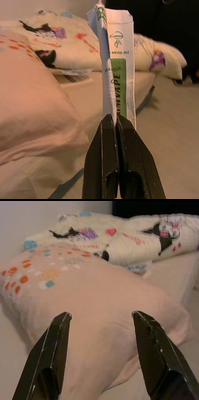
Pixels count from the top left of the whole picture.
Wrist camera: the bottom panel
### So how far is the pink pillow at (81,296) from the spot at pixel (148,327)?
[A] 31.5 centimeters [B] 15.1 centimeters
[A]

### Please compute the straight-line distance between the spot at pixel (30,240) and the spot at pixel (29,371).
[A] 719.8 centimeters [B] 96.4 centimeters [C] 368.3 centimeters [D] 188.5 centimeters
[B]

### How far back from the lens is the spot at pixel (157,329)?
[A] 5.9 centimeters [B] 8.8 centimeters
[B]

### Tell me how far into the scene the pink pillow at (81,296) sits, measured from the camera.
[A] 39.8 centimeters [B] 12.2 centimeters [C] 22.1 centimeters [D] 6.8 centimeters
[A]

